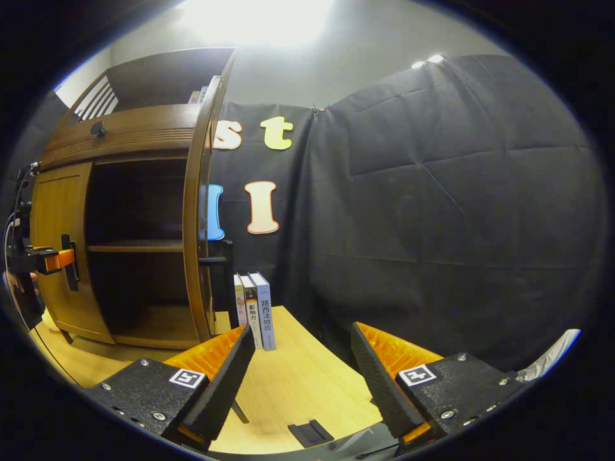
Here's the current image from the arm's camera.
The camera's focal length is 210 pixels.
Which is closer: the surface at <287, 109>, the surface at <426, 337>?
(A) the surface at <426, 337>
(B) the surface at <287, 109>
A
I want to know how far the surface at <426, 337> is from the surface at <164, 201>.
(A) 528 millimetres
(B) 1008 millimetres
B
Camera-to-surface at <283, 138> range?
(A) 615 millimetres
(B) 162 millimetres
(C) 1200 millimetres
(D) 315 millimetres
C
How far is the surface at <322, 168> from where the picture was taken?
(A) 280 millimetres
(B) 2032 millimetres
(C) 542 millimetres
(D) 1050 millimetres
D
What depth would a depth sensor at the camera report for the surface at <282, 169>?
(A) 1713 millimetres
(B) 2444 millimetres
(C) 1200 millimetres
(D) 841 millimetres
C
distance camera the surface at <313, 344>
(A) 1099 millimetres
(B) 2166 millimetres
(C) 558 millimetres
C
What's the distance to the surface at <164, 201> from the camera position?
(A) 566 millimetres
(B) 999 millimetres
A
